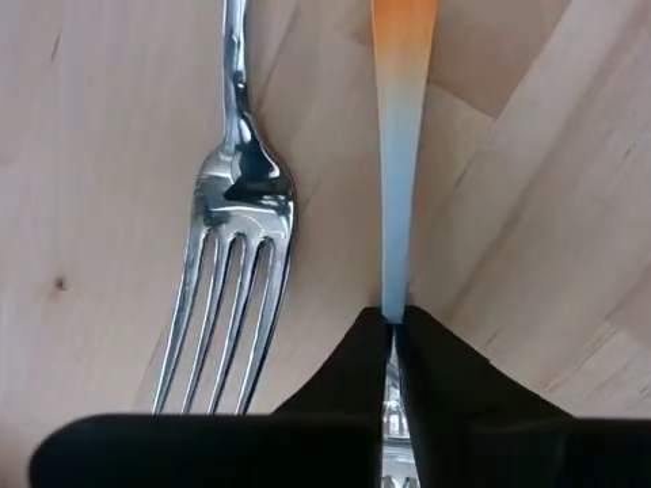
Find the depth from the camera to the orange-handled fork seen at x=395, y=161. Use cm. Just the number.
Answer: 9.0
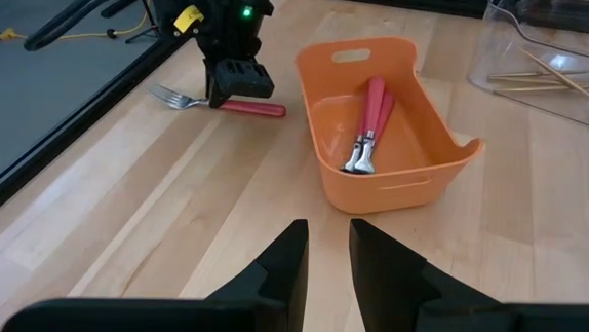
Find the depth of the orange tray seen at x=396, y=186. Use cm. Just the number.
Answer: 29.1
